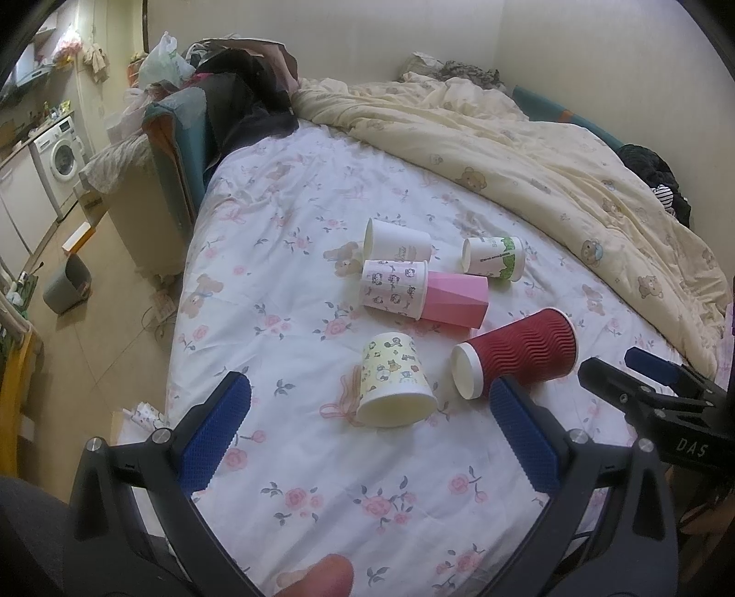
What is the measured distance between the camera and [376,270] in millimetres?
315

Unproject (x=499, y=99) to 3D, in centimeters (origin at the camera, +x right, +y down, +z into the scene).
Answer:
(62.6, -93.9, 101.4)

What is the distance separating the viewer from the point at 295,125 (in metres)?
0.761

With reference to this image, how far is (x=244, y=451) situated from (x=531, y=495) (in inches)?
10.85

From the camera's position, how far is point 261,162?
54.3cm

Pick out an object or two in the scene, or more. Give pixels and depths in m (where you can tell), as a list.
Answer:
- pink faceted cup (457, 299): 0.305 m
- floral bedsheet (285, 459): 0.213 m
- white cartoon cup (393, 290): 0.309 m
- yellow cartoon cup (395, 381): 0.219 m
- washing machine (60, 156)
- cream bear-print duvet (551, 152): 0.672 m

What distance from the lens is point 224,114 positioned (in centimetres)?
57.2

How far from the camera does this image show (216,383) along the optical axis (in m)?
0.242

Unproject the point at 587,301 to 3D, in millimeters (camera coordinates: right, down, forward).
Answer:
(374, 11, 381)

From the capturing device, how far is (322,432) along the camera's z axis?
0.240 meters

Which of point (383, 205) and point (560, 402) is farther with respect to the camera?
point (383, 205)

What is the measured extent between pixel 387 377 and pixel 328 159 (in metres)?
0.538

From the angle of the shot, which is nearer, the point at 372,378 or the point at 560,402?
the point at 372,378

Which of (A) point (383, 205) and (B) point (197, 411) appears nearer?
(B) point (197, 411)

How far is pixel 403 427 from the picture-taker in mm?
255

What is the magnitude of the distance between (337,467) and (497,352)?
184 millimetres

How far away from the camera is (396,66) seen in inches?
48.04

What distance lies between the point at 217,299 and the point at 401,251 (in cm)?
23.5
